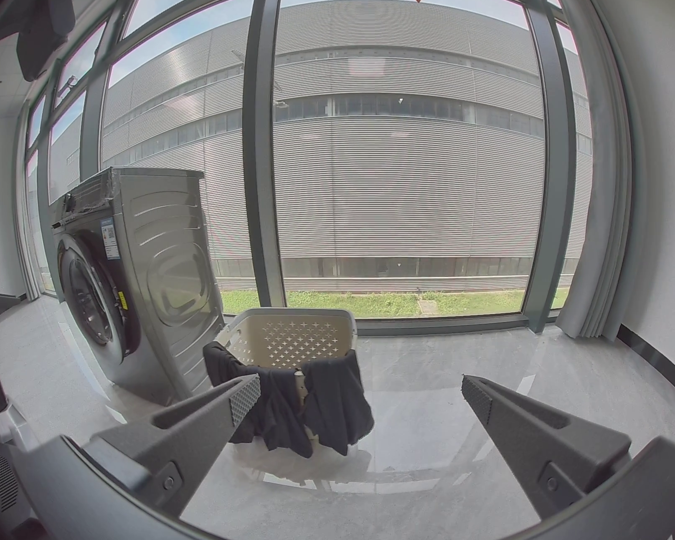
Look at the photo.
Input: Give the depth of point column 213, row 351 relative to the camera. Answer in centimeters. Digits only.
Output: 48.1
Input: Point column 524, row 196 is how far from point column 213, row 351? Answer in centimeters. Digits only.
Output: 144.8
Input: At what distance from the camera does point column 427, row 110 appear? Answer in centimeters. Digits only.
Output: 78.2
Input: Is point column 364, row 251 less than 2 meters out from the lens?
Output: yes
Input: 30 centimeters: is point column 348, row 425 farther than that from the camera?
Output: yes
